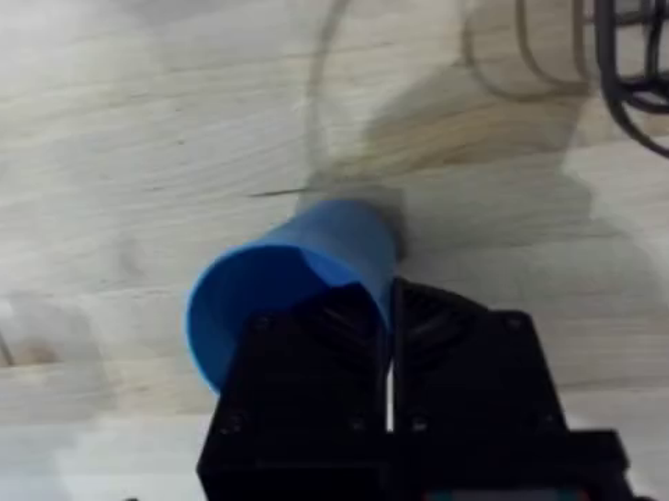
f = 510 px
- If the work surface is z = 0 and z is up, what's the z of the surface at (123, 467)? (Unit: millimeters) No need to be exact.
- 0 mm
